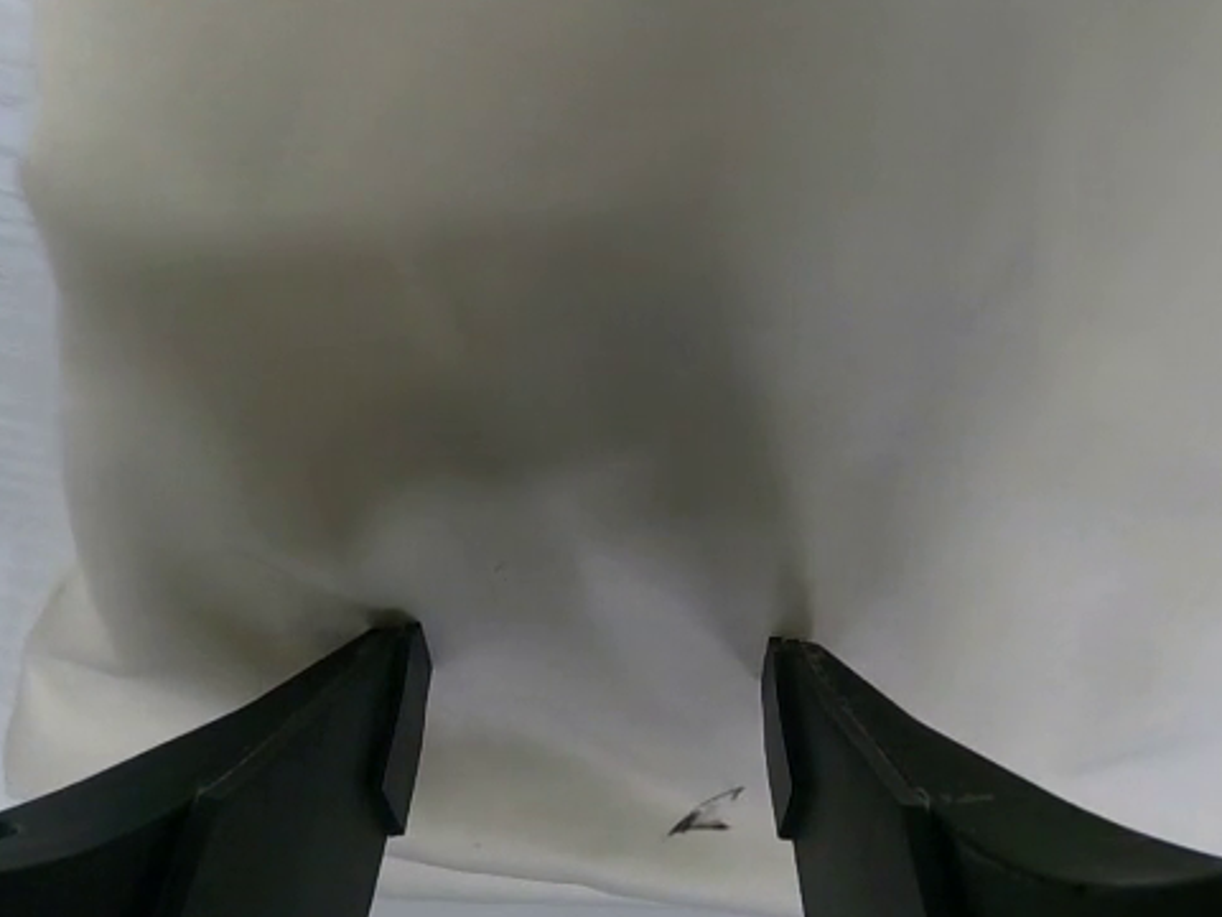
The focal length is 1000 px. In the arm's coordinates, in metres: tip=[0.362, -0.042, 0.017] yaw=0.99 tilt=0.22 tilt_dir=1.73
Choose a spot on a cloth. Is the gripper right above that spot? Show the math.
Cloth: pixel (706, 309)
Where the gripper would land: (584, 637)
Offset right in the image ≈ 0.016 m
Offset up in the image ≈ 0.055 m
Image right, in the arm's axes = (cos(yaw), sin(yaw)) = (cos(0.99), sin(0.99)) = (0.549, 0.836)
Image up, in the arm's axes = (-sin(yaw), cos(yaw)) = (-0.836, 0.549)
Move = offset right * image right + offset up * image up = 0.016 * (0.549, 0.836) + 0.055 * (-0.836, 0.549) = (-0.037, 0.044) m
Goal = tip + move = (0.362, -0.042) + (-0.037, 0.044) = (0.325, 0.002) m
Distance to move = sqrt((-0.037)^2 + 0.044^2) = 0.057 m
Lined up (within 0.02 m)? 0.057 >= 0.02, so no
